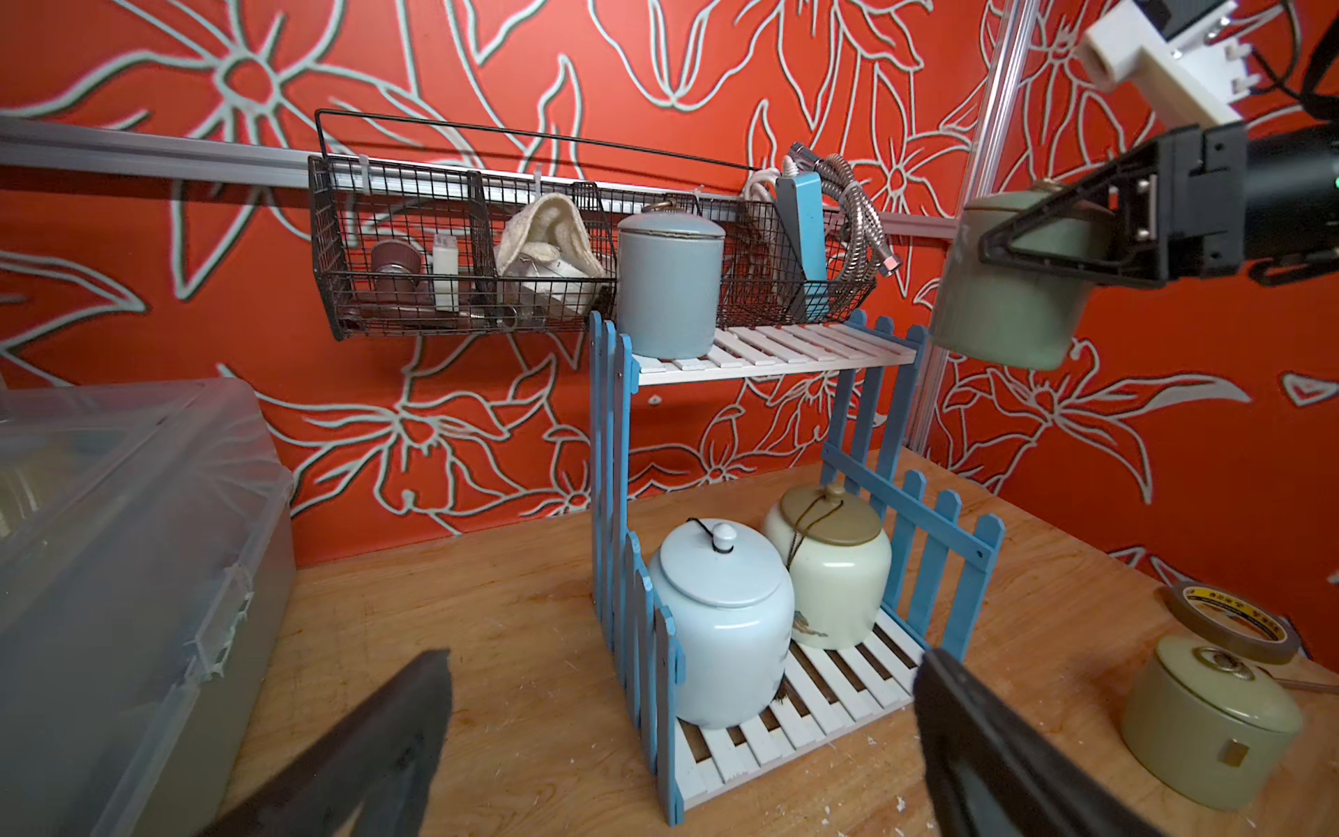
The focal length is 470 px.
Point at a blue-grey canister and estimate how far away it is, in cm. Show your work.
Pixel: (671, 245)
Edge pixels: (618, 282), (719, 286)
Span in pixels = √((719 − 618)² + (286 − 282)²) = 101 px
Physical span ≈ 7.2 cm
Distance = focal length × physical span / span in pixels = 470 × 7.2 / 101 = 33.5 cm
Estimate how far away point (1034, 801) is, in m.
0.06
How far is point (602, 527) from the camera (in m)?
0.42
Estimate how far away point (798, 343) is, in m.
0.42
